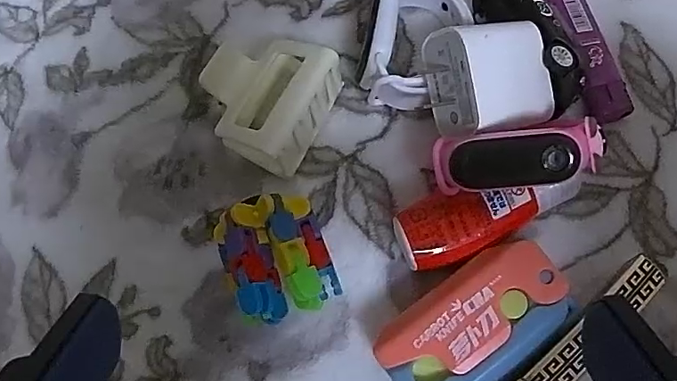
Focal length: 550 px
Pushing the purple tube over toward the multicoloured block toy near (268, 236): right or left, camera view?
left
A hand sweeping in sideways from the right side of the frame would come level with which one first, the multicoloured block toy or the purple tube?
the purple tube
